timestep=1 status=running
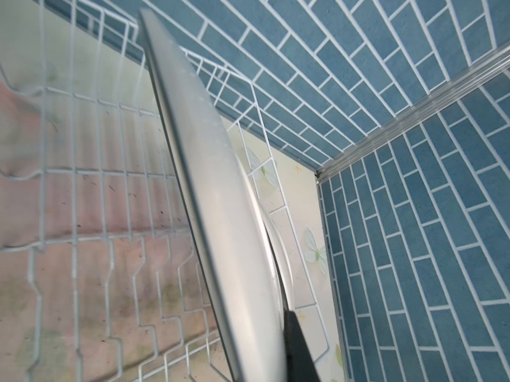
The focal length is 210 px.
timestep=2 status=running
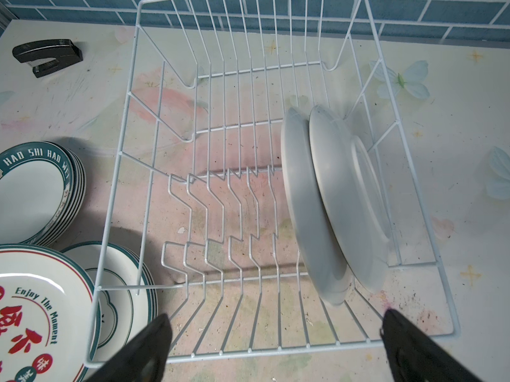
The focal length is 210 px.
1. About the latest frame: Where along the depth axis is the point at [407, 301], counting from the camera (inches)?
Approximately 10.5 in.
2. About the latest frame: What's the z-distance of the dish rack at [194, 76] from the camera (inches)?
Approximately 17.7 in.
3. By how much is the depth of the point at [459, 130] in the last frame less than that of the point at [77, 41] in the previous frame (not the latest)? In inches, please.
2.1 in.
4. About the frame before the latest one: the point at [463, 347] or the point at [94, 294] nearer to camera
The point at [94, 294].
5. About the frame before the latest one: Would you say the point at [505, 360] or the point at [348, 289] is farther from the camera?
The point at [348, 289].
